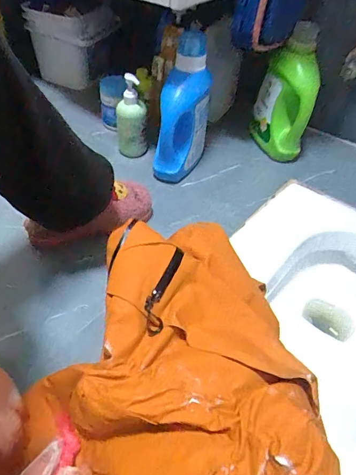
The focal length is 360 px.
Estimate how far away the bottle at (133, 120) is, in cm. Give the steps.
Edge pixels: (130, 73), (132, 158)
True size ≈ 20.1 cm
Size in pixels = √((132 − 130)² + (158 − 73)²) = 85 px
Depth = focal length × true size ÷ size in pixels = 360 × 20.1 ÷ 85 = 85.1 cm
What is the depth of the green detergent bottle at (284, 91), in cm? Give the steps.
Edge pixels: (310, 21), (268, 156)
True size ≈ 33.7 cm
Size in pixels = √((310 − 268)² + (156 − 21)²) = 141 px
Depth = focal length × true size ÷ size in pixels = 360 × 33.7 ÷ 141 = 86.0 cm
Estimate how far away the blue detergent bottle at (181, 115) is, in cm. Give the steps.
Edge pixels: (193, 28), (175, 183)
True size ≈ 34.3 cm
Size in pixels = √((193 − 175)² + (183 − 28)²) = 156 px
Depth = focal length × true size ÷ size in pixels = 360 × 34.3 ÷ 156 = 79.2 cm
